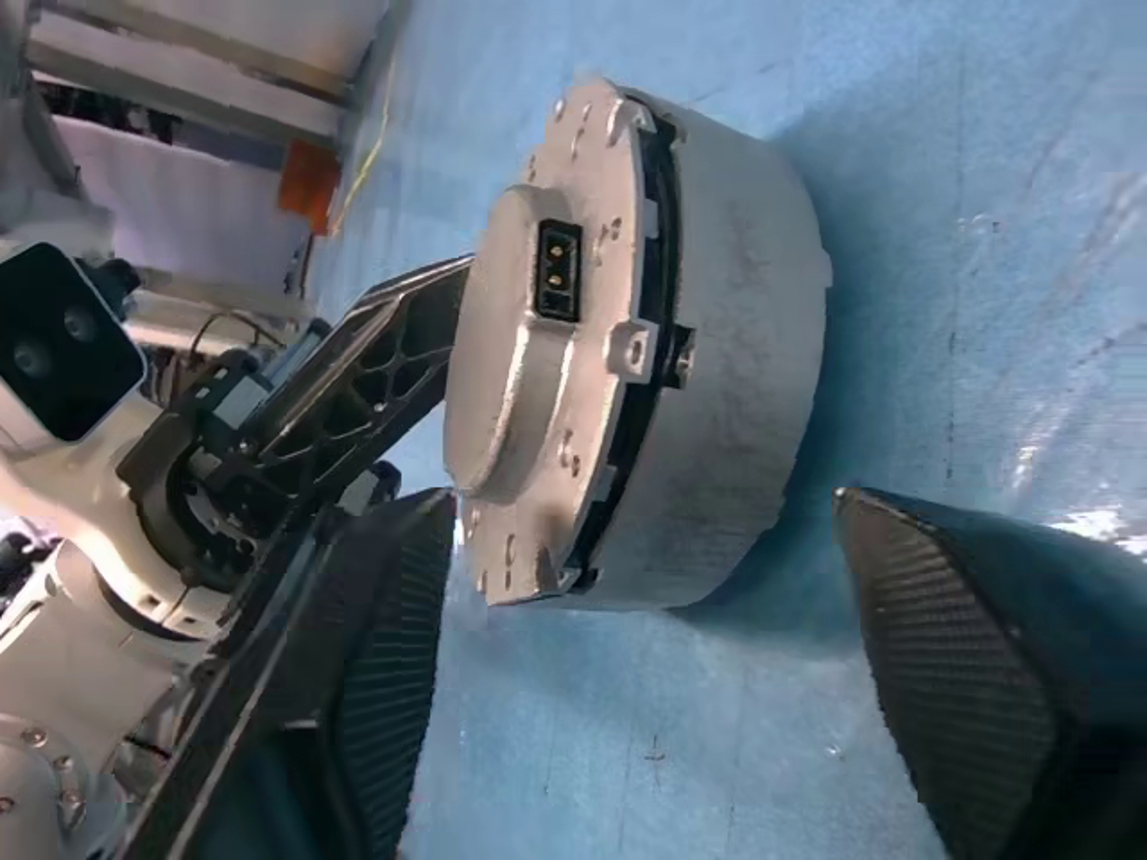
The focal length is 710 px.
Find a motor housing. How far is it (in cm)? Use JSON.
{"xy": [724, 357], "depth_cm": 10.7}
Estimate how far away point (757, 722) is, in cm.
13.4
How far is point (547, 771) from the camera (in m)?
0.202
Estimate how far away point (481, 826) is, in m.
0.235
